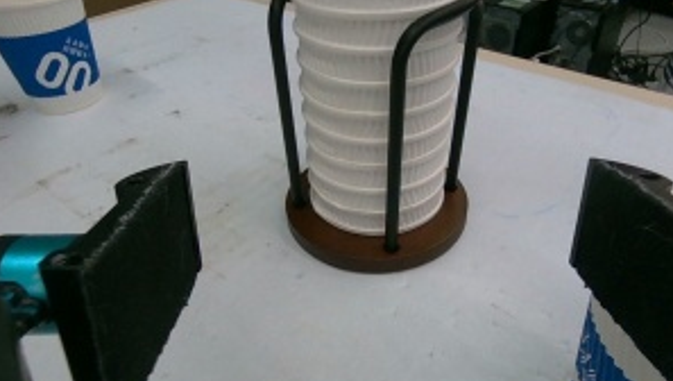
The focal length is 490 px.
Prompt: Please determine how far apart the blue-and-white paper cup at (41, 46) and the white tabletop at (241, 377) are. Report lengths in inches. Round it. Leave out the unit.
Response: 13

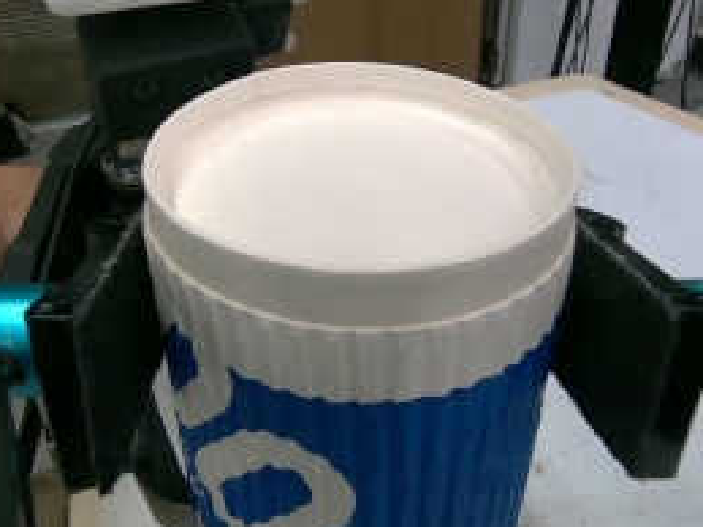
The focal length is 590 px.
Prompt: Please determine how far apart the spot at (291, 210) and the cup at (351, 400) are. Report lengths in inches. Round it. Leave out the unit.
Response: 1

